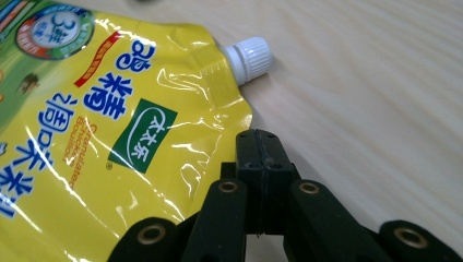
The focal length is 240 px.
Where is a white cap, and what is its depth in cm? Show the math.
Position in the image: (248, 54)
Edges: (242, 42), (257, 76)
Apparent size = sqrt((257 - 242)**2 + (76 - 42)**2) = 37 px
Physical size ~ 1.9 cm
Distance from the camera = focal length * physical size / apparent size = 240 * 1.9 / 37 = 12.3 cm
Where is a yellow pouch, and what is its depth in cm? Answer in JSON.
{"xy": [126, 111], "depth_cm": 9.1}
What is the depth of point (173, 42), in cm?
10.7
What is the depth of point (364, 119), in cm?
11.6
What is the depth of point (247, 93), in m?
0.129
